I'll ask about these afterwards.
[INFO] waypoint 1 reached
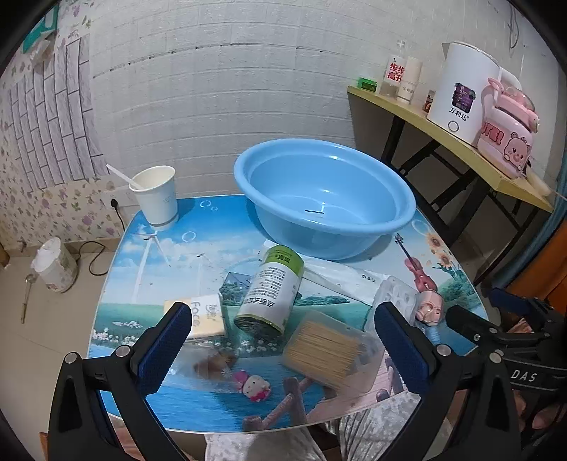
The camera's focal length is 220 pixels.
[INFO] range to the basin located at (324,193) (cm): 39.5
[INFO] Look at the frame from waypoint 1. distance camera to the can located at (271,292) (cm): 19.5
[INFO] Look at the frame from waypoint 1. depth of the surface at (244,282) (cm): 25.7
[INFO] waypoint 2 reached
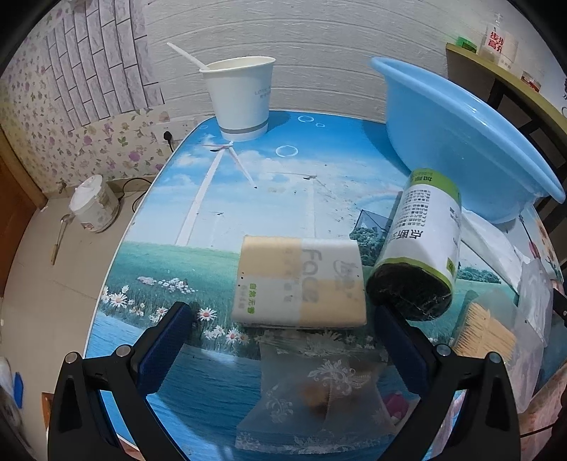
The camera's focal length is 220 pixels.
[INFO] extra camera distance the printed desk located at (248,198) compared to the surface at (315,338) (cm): 5.5
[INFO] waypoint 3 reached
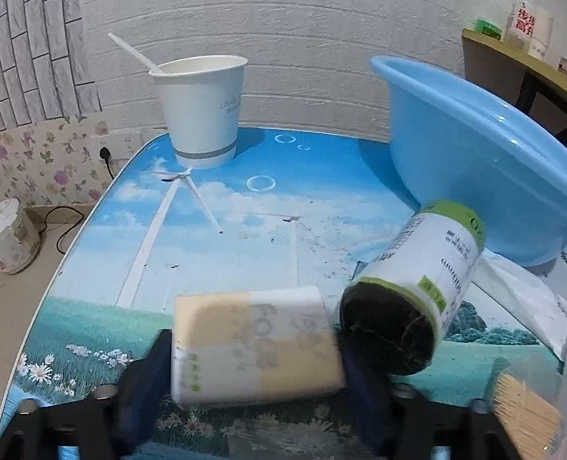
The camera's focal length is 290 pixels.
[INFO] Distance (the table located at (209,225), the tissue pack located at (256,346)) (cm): 9.7
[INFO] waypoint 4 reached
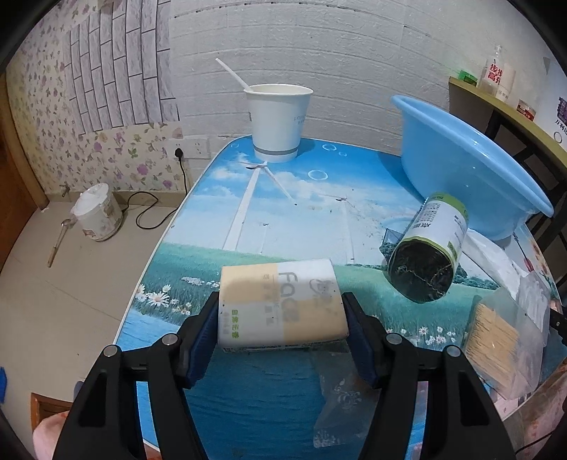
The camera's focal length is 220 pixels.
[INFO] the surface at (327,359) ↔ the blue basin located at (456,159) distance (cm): 18.8
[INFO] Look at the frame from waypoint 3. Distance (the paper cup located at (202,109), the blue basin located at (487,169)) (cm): 18.5
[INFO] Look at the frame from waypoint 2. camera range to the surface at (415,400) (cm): 8.1
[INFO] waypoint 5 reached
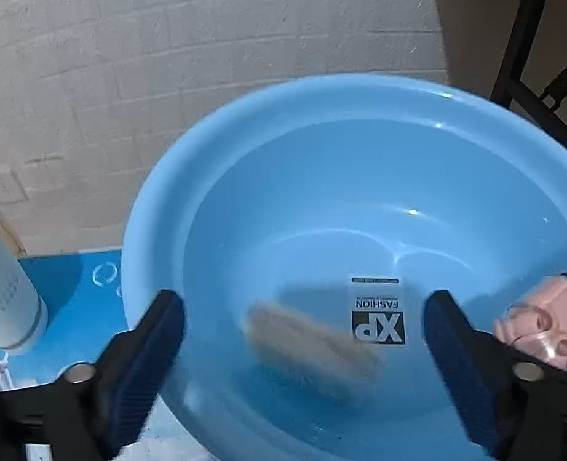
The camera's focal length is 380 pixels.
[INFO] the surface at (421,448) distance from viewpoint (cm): 14.7
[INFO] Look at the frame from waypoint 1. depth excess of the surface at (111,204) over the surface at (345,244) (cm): 47.3
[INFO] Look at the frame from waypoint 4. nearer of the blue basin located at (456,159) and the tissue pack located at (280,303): tissue pack
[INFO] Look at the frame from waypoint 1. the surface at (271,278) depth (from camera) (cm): 20.7
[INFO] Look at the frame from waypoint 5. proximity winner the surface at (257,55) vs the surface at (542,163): surface at (542,163)
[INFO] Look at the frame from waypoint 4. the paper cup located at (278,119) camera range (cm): 19.4
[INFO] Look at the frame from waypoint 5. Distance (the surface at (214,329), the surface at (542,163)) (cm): 21.6
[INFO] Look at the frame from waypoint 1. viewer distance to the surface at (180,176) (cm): 71.9
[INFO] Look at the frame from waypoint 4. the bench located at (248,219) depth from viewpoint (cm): 17.3
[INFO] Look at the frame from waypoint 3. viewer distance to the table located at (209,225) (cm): 17.3
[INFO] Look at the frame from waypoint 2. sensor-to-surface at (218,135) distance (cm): 21.7
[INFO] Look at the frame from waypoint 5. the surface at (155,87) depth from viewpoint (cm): 56.2
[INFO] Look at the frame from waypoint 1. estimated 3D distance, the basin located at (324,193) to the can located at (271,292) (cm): 25.7
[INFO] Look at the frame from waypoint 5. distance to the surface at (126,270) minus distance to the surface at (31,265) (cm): -11.7
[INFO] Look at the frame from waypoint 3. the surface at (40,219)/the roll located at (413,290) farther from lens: surface at (40,219)
